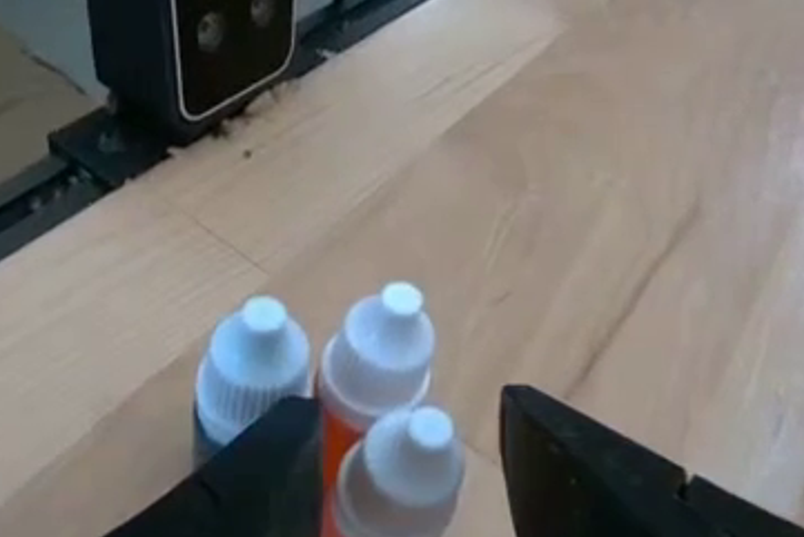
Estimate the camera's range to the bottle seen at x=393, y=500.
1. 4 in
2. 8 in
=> 1.
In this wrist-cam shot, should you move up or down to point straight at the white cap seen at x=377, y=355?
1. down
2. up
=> 2.
